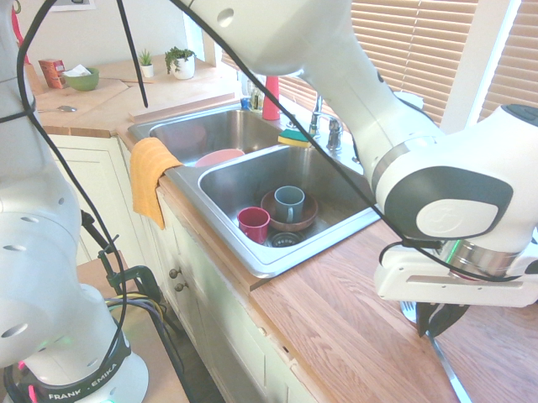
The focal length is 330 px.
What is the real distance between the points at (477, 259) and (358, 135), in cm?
18.4
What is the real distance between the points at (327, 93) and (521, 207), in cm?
21.3
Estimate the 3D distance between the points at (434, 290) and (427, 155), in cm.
20.3
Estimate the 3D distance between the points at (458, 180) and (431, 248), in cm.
13.5
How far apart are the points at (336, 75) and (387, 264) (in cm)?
23.1
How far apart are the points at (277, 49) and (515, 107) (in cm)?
22.6
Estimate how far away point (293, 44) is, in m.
0.220
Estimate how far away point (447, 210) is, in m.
0.291
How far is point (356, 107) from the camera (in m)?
0.363
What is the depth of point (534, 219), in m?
0.310
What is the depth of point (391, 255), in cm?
40.4
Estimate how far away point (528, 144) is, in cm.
27.6
